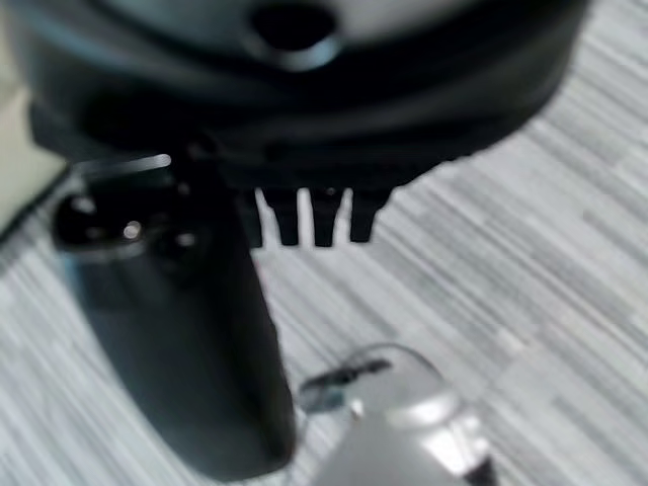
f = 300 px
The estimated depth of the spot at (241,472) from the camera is 4 inches.
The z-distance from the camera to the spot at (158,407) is 3 inches.
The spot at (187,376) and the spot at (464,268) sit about 27 inches from each other.
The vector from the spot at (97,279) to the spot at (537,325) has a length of 31 inches.
